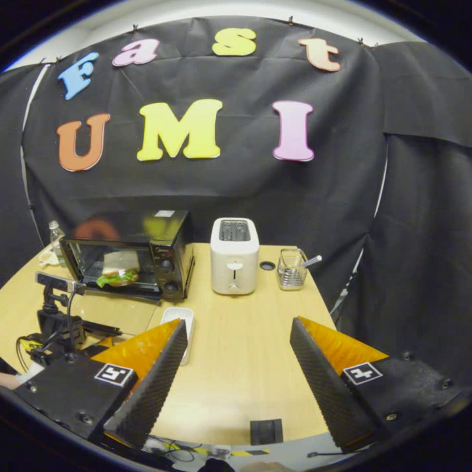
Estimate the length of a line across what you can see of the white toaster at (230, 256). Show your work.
Real size ≈ 11.2 cm
Edge pixels: (211, 256), (257, 256)
Apparent size = 257 − 211 = 46 px
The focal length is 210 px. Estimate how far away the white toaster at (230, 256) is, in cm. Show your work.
Depth = focal length × real size / apparent size = 210 × 11.2 / 46 = 51.1 cm
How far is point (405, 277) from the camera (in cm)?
56.4
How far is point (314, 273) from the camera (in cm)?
96.0
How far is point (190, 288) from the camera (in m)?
0.574
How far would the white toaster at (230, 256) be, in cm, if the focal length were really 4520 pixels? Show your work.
Depth = focal length × real size / apparent size = 4520 × 11.2 / 46 = 1100.5 cm
